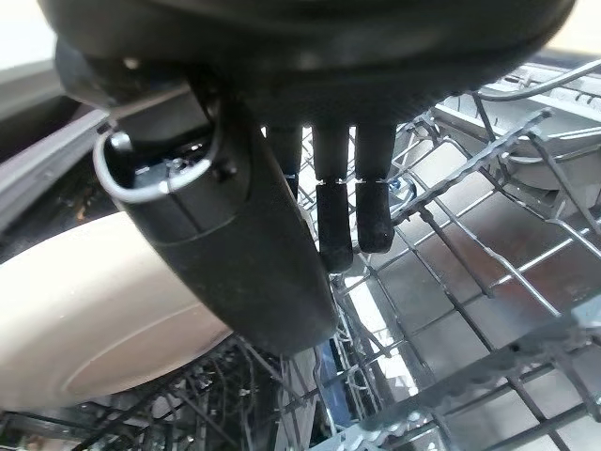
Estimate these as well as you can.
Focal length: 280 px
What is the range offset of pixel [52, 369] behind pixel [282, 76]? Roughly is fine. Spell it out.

Eight centimetres

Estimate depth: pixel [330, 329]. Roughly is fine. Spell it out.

Nine centimetres

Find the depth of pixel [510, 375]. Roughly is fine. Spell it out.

Thirteen centimetres

